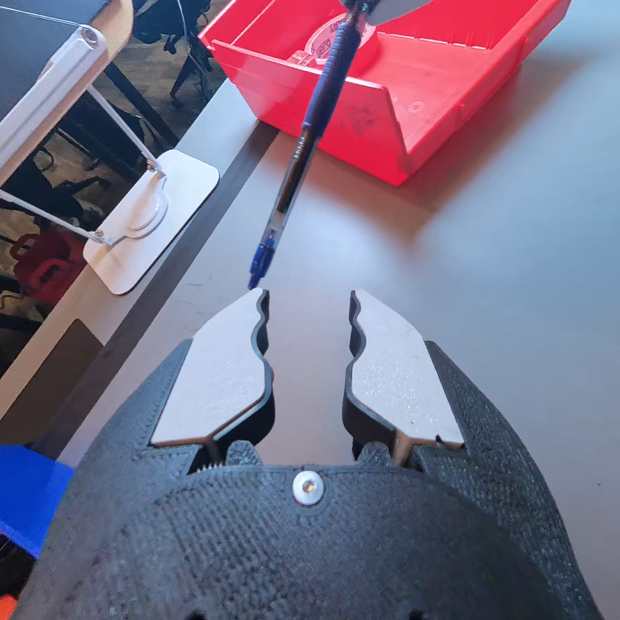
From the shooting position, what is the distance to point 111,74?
1344 millimetres

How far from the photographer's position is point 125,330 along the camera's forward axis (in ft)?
1.081

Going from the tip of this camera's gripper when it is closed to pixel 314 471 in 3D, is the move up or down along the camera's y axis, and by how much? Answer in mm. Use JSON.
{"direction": "down", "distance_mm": 42}

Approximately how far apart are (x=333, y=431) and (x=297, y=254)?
176mm

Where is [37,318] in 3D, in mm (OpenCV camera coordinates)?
(-1708, 56, 1631)

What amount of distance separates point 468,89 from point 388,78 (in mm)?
154

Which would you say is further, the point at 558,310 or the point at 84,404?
the point at 84,404

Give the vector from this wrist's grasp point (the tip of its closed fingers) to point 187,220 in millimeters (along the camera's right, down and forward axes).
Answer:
(-169, -114, 213)

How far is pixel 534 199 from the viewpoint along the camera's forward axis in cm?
21.6

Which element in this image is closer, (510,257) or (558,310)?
(558,310)

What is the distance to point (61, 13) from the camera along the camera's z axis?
0.748 feet

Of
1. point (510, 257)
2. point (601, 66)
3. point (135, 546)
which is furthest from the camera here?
point (601, 66)

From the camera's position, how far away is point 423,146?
21.6 centimetres

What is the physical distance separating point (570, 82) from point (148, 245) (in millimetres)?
498

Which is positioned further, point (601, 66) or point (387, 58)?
point (387, 58)

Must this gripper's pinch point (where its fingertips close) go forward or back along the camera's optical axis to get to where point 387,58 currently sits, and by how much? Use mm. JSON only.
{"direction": "forward", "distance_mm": 186}

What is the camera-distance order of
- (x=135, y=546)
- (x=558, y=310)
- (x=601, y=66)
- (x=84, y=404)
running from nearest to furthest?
(x=135, y=546) < (x=558, y=310) < (x=601, y=66) < (x=84, y=404)

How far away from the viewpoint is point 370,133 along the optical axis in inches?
8.70

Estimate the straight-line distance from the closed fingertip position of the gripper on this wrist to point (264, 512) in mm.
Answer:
108

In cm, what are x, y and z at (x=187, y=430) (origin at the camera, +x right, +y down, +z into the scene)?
(-3.0, 2.9, 6.3)

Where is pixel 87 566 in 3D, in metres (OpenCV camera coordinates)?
(-0.035, 0.040, 0.041)

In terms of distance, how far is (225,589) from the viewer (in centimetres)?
3.8

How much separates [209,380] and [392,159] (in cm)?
23.7

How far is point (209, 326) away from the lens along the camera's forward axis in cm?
9.8

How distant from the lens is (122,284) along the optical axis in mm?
357

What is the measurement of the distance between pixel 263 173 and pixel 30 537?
37.8 cm

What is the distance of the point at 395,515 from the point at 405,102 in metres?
0.381
